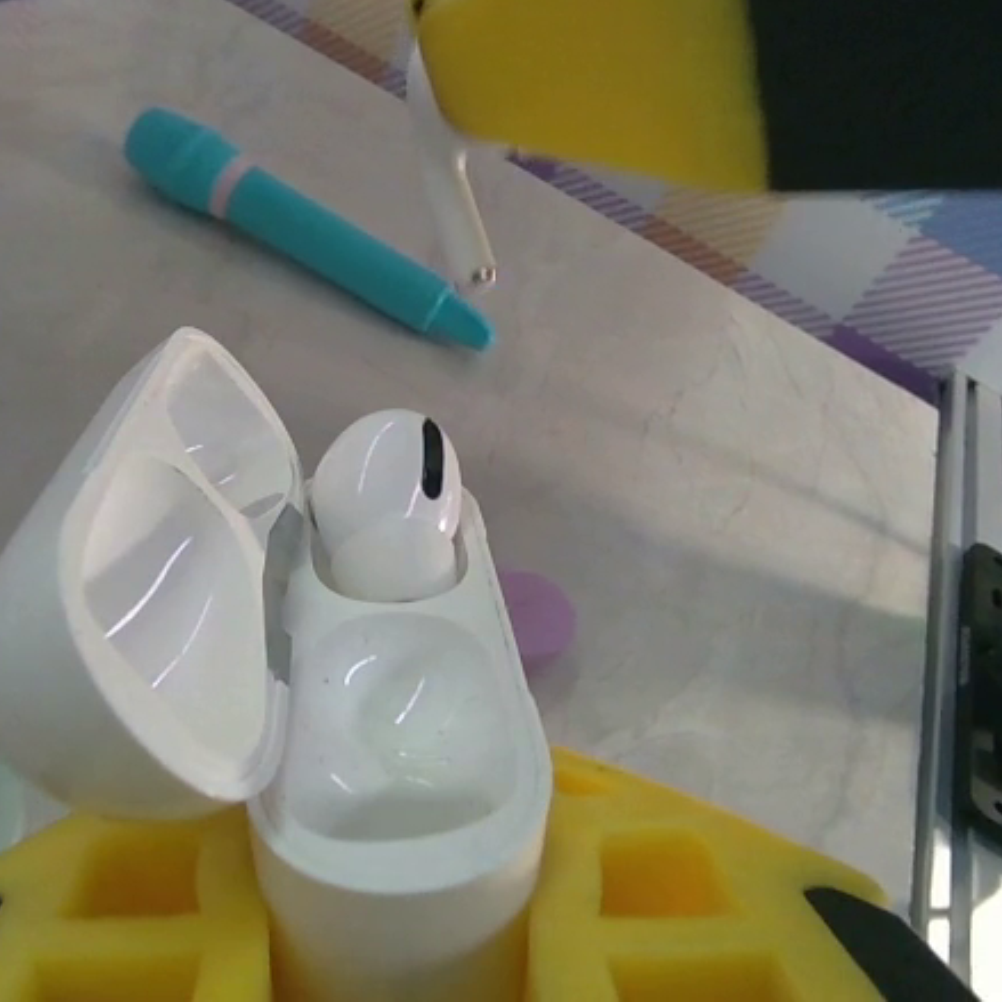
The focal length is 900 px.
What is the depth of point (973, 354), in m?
0.681
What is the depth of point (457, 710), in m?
0.068
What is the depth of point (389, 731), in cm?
6.6
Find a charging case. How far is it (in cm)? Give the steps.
Position in the image: (179, 669)
Endpoints: (55, 476), (535, 870)
Size in the image = sqrt((535 - 55)^2 + (870 - 476)^2) = 621 px
True size: about 4.3 cm
Distance = focal length * true size / size in the image = 900 * 4.3 / 621 = 6.2 cm
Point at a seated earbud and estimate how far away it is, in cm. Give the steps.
Position in the image: (386, 482)
Endpoints: (313, 506), (459, 506)
Size in the image = 459 - 313 = 146 px
True size: about 1.4 cm
Distance = focal length * true size / size in the image = 900 * 1.4 / 146 = 8.6 cm
